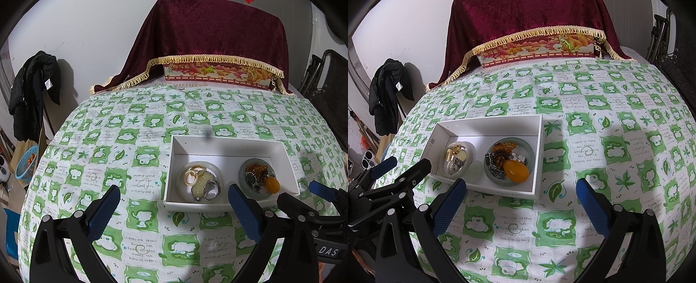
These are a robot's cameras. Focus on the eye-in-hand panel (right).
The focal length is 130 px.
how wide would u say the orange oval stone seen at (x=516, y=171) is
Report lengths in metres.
Around 0.02 m
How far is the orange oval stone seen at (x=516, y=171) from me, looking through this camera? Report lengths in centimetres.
Around 15 cm
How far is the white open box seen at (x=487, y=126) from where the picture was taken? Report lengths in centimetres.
Around 19 cm
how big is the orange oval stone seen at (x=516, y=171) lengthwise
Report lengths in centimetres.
Around 3 cm
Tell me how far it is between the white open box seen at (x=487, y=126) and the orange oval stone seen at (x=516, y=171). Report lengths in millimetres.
Around 84 mm
